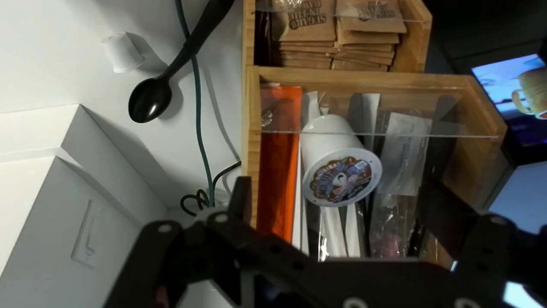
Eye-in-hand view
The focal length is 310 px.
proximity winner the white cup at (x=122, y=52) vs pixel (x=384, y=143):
Pixel (x=384, y=143).
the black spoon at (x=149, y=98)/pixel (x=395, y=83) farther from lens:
The black spoon at (x=149, y=98).
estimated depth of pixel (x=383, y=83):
22.5 cm.
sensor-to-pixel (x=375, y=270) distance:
9.1 cm.
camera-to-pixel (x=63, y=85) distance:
54.2 cm.
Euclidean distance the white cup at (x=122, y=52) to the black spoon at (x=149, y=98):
9.8 cm.
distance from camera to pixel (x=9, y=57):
49.5 cm.
